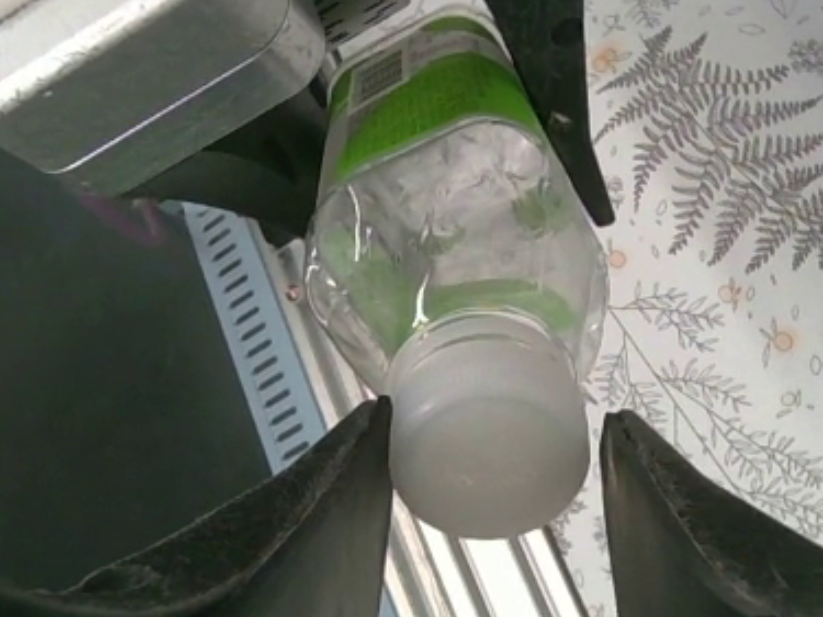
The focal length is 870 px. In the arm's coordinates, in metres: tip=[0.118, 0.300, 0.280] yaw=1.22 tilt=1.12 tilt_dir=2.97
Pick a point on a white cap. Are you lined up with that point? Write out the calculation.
White cap: at (490, 440)
Where the gripper would land if it went straight down: (496, 421)
Offset right in the image ≈ 0.005 m
Offset up in the image ≈ -0.004 m
Image right, in the arm's axes = (cos(yaw), sin(yaw)) = (cos(1.22), sin(1.22)) = (0.344, 0.939)
Image up, in the arm's axes = (-sin(yaw), cos(yaw)) = (-0.939, 0.344)
Move = offset right × image right + offset up × image up = 0.005 × (0.344, 0.939) + (-0.004) × (-0.939, 0.344) = (0.005, 0.003) m
Target = tip + move = (0.118, 0.300) + (0.005, 0.003) = (0.123, 0.303) m
Length of the move = √(0.005² + 0.003²) = 0.006 m
Lined up (within 0.02 m)? 0.006 < 0.02, so yes
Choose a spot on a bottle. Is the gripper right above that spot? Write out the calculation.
Bottle: at (455, 260)
Where the gripper would land if it went straight down: (496, 421)
Offset right in the image ≈ -0.009 m
Offset up in the image ≈ 0.031 m
Image right, in the arm's axes = (cos(yaw), sin(yaw)) = (cos(1.22), sin(1.22)) = (0.344, 0.939)
Image up, in the arm's axes = (-sin(yaw), cos(yaw)) = (-0.939, 0.344)
Move = offset right × image right + offset up × image up = -0.009 × (0.344, 0.939) + 0.031 × (-0.939, 0.344) = (-0.032, 0.002) m
Target = tip + move = (0.118, 0.300) + (-0.032, 0.002) = (0.086, 0.302) m
Length of the move = √((-0.032)² + 0.002²) = 0.032 m
Lined up (within 0.02 m)? 0.032 ≥ 0.02, so no
